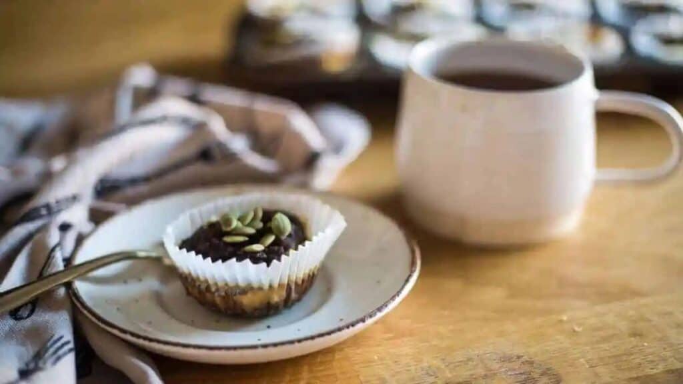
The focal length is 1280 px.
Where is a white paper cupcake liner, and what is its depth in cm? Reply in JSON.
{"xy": [245, 269], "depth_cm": 52.6}
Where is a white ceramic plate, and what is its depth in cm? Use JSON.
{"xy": [224, 337], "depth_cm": 51.5}
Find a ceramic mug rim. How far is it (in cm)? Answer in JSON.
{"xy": [451, 44], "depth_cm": 63.7}
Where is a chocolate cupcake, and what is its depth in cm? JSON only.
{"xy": [253, 251], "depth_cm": 53.2}
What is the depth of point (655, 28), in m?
0.797
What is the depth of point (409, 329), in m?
0.546
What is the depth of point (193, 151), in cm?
64.7
